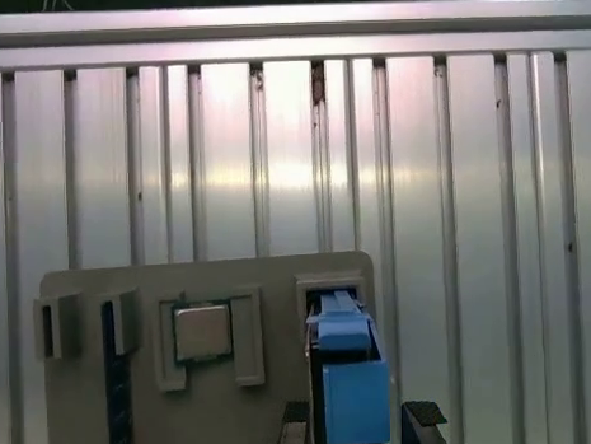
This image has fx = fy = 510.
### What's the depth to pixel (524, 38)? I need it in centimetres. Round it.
about 32 cm

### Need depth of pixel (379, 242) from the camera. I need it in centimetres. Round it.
about 32 cm

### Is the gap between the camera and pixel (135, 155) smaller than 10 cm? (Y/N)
N

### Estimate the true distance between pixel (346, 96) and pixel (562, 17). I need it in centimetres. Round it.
about 15 cm

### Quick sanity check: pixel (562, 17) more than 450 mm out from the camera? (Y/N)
N

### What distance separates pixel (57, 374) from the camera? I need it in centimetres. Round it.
about 32 cm

